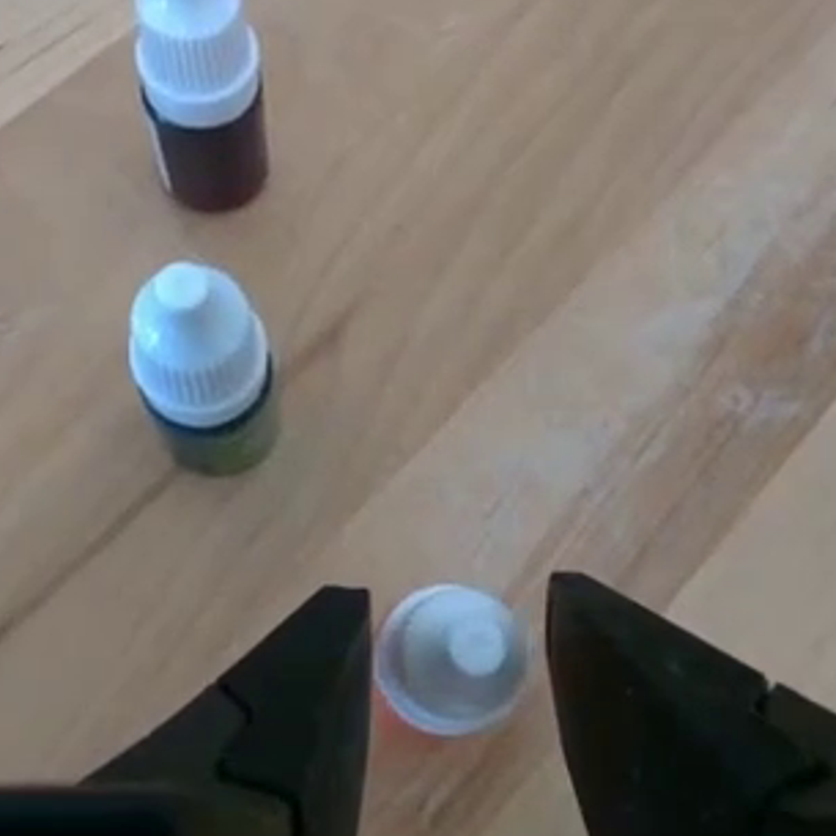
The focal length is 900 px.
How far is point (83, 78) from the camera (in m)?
0.160
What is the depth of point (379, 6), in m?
0.170
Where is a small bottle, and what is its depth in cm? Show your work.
Location: (195, 37)
Endpoints: (141, 87), (258, 78)
Span in pixels = sqrt((258 - 141)^2 + (87 - 78)^2) = 117 px
Actual span ≈ 1.7 cm
Distance from the camera = focal length * actual span / span in pixels = 900 * 1.7 / 117 = 13.1 cm
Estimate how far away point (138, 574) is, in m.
0.137
